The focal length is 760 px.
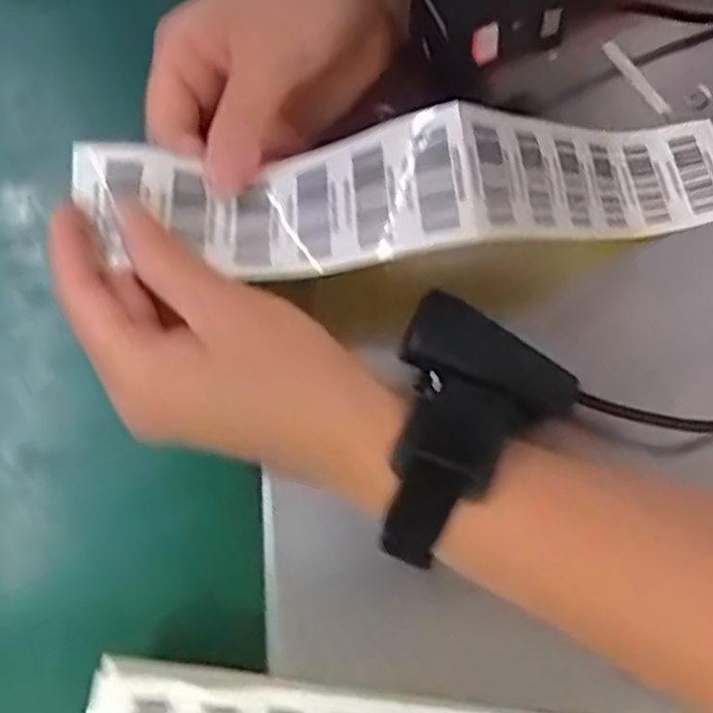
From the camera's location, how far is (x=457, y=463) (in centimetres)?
25.9

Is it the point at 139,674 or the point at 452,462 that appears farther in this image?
the point at 139,674

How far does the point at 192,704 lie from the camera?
11.27 inches

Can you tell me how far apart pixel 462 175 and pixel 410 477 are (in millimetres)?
112

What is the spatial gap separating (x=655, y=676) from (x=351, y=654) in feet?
0.444

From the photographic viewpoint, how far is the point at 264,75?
1.020ft

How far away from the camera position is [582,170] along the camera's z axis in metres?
0.329

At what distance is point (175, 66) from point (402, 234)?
0.113m

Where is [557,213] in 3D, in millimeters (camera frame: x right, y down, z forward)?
(82, -58, 311)

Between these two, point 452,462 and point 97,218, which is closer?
point 452,462

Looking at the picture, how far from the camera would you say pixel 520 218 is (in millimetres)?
295

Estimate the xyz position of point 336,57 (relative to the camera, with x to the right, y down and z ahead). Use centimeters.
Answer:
(-0.8, -12.3, 32.4)

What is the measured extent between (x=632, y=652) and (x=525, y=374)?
4.33 inches

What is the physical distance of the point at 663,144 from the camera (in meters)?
0.356

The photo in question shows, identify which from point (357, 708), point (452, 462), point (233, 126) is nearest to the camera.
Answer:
point (452, 462)

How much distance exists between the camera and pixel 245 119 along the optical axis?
1.039 feet

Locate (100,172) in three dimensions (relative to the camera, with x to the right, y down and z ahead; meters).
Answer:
(-0.098, -0.070, 0.302)

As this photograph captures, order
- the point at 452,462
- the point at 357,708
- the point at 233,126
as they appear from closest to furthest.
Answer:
the point at 452,462 → the point at 357,708 → the point at 233,126

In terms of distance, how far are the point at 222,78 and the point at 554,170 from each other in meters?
0.140

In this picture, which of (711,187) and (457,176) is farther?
(711,187)

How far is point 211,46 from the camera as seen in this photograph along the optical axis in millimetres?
310

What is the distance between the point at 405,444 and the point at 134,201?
0.142m

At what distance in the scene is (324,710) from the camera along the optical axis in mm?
288
